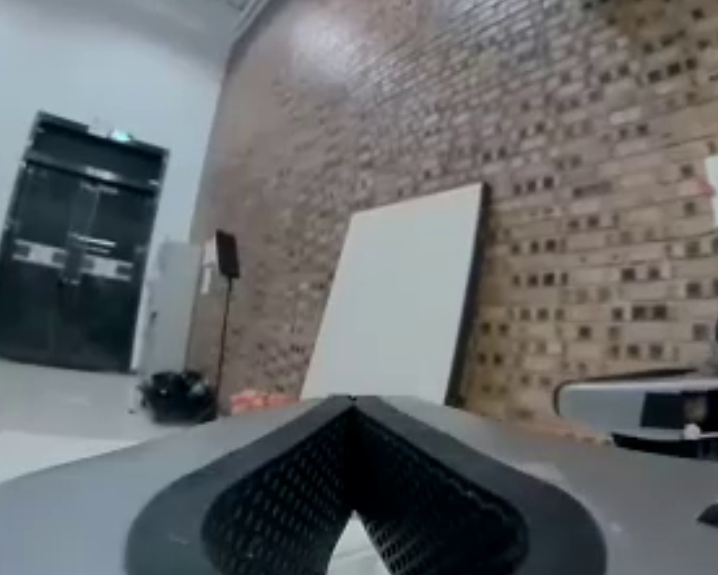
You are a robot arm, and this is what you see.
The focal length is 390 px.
What depth does the camera see point (227,381) at? Roughly is fine.

3.5 m

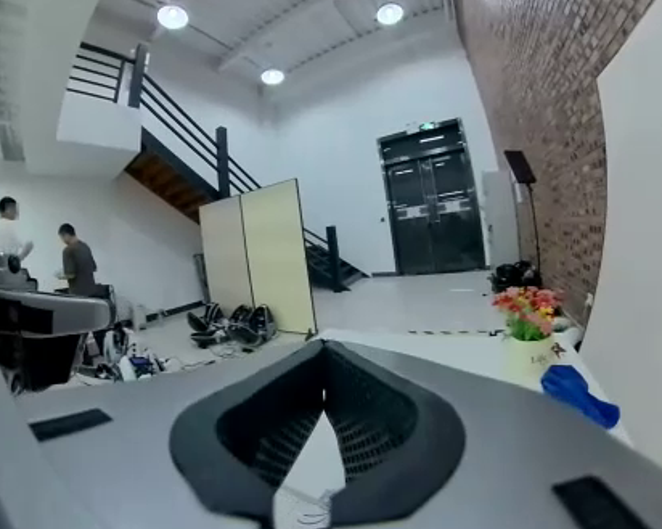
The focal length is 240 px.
What depth does the camera see point (375,42) at? Roughly is fine.

4.4 m

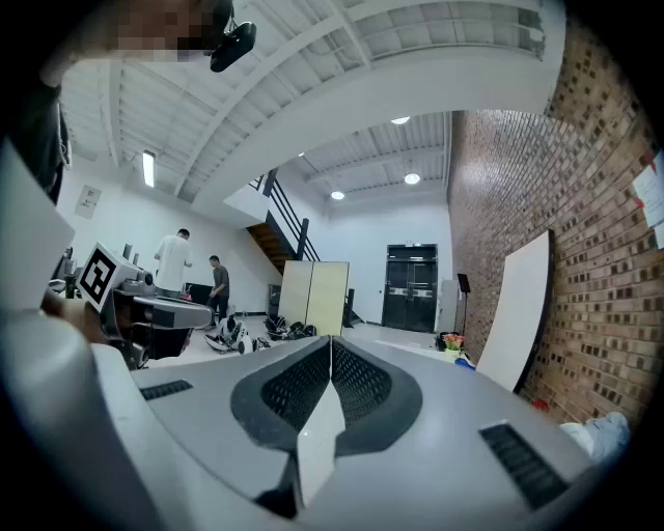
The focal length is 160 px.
What depth does the camera see point (467,245) at? Roughly is fine.

3.1 m

